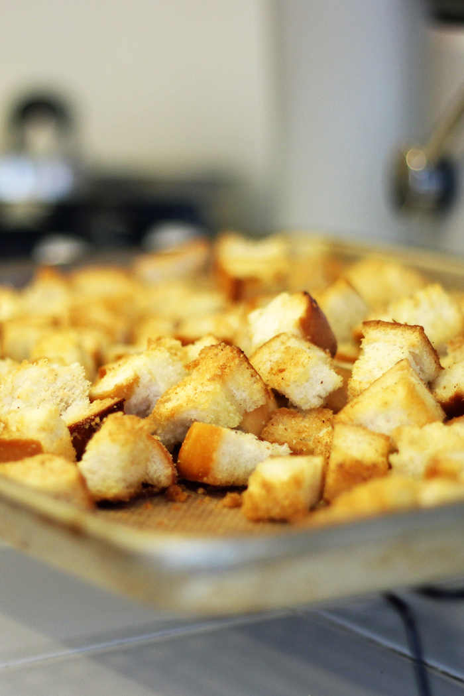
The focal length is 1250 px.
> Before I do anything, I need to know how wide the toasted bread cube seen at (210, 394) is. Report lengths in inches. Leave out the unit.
0.8
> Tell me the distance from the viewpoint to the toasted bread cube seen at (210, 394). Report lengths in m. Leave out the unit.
0.337
